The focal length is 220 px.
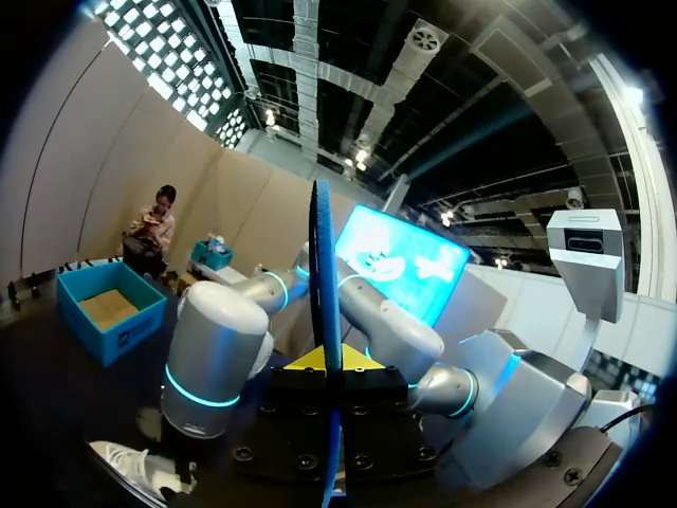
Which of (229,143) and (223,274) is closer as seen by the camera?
(223,274)

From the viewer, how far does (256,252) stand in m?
2.303

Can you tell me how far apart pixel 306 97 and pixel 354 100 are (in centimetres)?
127.2

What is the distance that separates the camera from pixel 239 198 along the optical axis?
7.648 feet

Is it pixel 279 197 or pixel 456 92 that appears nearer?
pixel 279 197

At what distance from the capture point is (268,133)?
728.1 centimetres

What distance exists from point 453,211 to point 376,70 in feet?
17.071

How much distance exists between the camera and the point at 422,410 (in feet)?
1.179

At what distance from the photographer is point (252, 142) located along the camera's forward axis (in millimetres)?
7318

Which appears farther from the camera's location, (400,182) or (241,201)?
(400,182)

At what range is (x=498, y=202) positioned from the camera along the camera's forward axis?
5030 mm

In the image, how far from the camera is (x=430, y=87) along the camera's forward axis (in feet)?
10.370

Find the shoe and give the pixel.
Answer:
[132, 464]

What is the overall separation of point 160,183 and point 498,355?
9.689 ft

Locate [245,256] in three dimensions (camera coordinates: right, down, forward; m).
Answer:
(-0.993, -0.026, 2.305)

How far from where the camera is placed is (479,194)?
17.676ft

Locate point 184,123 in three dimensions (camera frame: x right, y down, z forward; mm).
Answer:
(-1707, -1521, 1722)

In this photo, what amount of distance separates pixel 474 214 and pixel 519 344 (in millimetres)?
7420
